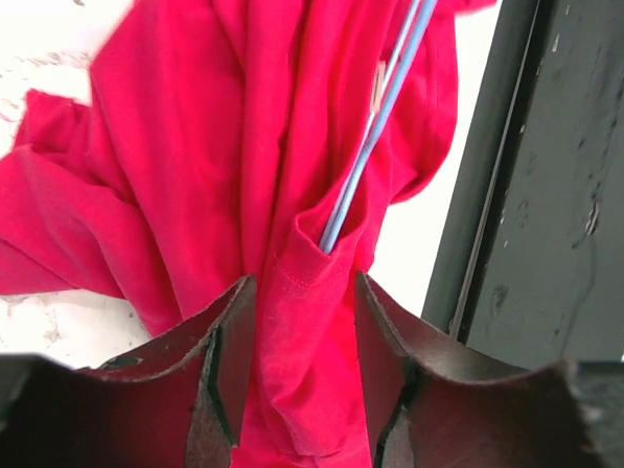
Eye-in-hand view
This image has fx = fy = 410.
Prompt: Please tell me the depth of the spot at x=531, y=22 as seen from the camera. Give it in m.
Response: Roughly 0.269 m.

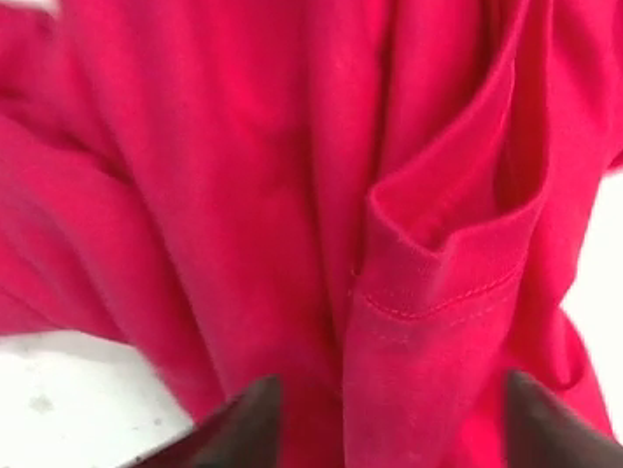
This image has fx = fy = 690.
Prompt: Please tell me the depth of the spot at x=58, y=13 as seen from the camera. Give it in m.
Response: Roughly 0.190 m.

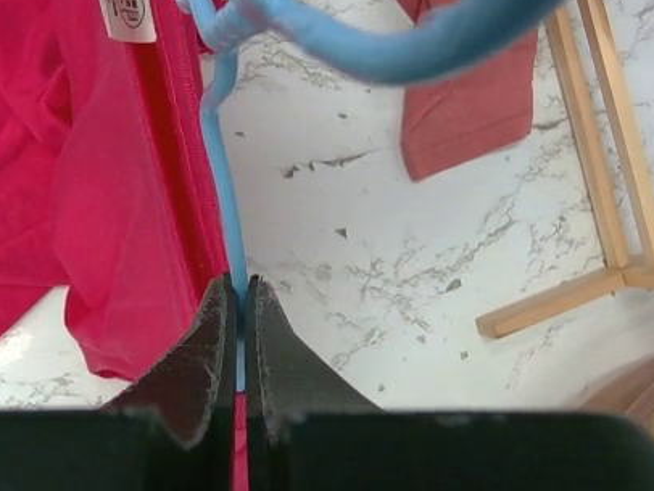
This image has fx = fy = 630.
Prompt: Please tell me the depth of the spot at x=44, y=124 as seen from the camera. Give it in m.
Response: Roughly 0.356 m.

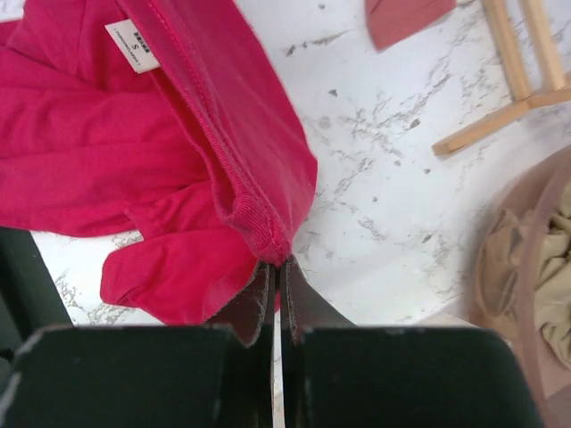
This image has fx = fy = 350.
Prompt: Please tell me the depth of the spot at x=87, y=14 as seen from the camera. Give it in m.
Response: Roughly 0.254 m.

